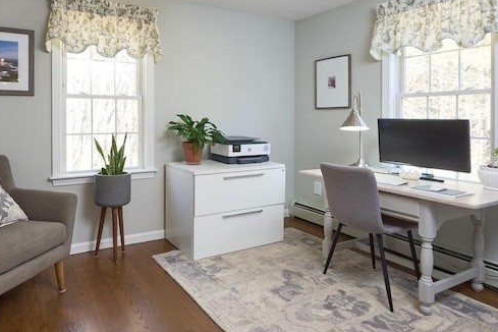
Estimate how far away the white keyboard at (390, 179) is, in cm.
266.2
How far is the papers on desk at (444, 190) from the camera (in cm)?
226.6
